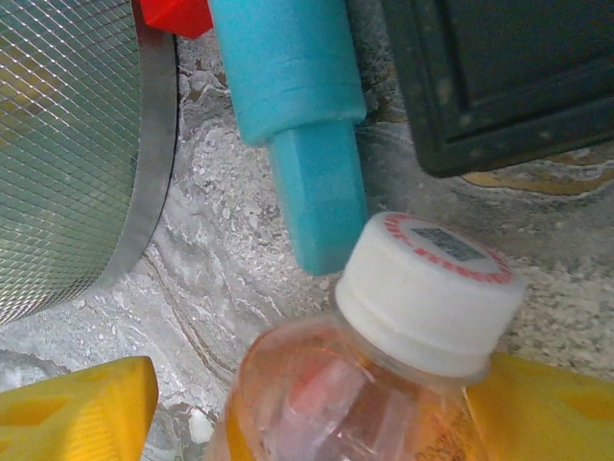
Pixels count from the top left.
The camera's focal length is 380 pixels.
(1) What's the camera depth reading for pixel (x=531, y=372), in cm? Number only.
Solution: 7.8
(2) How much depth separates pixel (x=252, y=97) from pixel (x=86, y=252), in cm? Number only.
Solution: 6.0
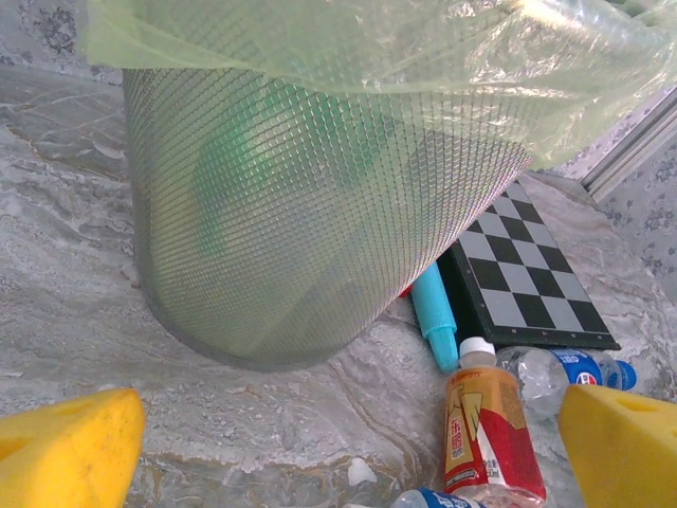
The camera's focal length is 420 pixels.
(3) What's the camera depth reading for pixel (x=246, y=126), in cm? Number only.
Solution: 15.0
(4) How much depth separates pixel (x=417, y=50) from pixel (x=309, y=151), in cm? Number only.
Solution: 2.9
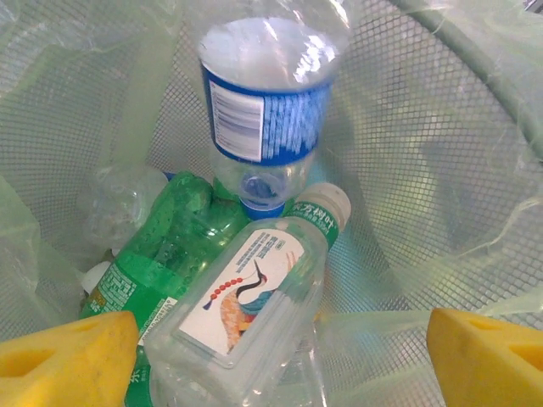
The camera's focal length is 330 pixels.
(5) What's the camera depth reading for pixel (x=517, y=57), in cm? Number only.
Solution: 12.9
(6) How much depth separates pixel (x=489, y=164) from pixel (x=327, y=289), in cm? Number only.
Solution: 12.1
